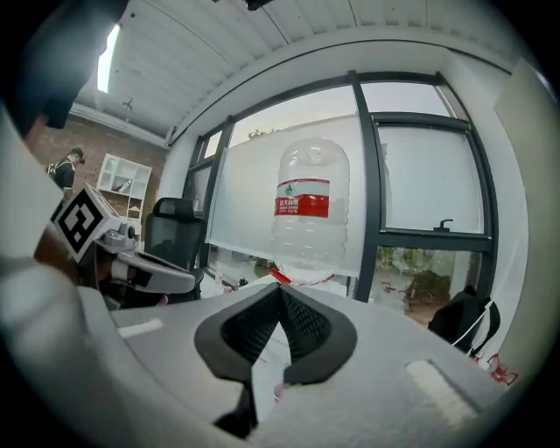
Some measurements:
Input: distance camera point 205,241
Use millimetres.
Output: 1475
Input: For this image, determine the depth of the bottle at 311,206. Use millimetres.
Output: 316
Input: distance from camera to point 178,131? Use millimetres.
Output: 1899
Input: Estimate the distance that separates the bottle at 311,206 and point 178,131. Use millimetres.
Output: 3121
